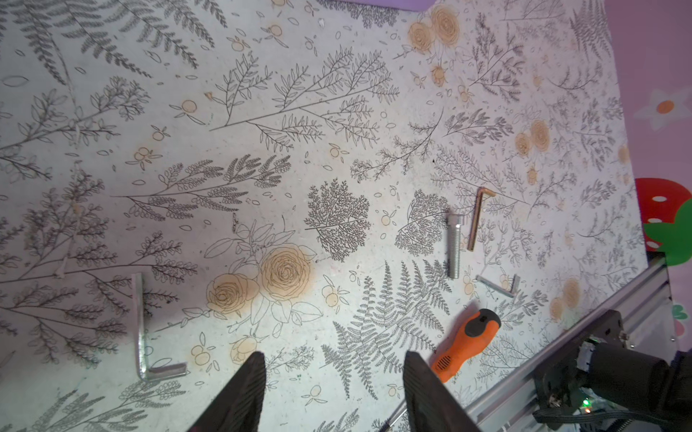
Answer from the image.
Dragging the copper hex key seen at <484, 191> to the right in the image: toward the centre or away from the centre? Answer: away from the centre
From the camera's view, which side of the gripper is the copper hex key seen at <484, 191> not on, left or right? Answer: left
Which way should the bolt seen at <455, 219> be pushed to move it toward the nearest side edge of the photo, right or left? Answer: right
